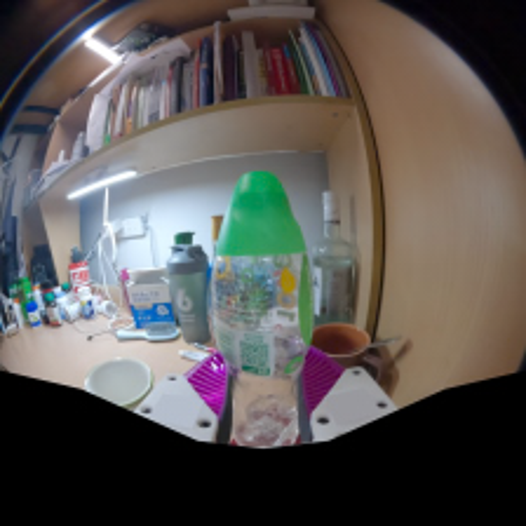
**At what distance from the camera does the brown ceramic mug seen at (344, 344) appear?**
That's 30.8 cm.

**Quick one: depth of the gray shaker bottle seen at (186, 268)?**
Its depth is about 38.4 cm.

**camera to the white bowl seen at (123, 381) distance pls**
The white bowl seen at (123, 381) sits about 19.0 cm away.

